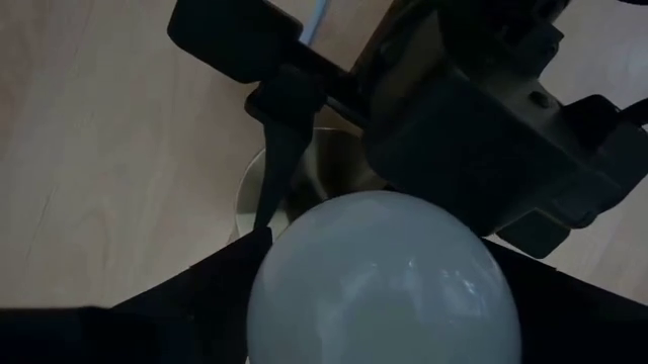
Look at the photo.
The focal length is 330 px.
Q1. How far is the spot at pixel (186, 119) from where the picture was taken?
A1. 20.2 centimeters

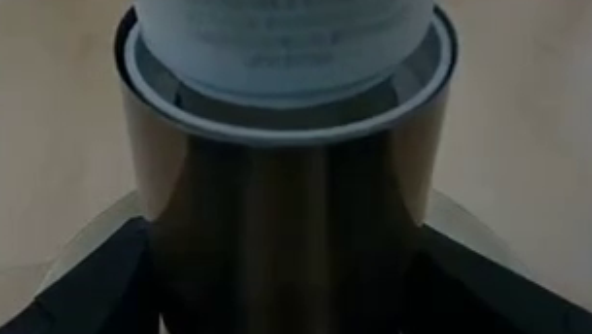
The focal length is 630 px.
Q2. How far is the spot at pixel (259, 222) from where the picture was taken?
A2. 7.2 centimeters

